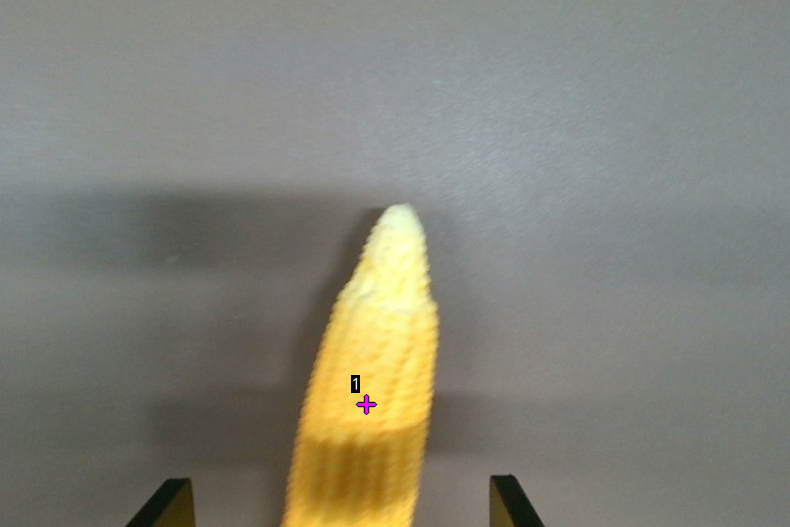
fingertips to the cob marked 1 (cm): 2.8
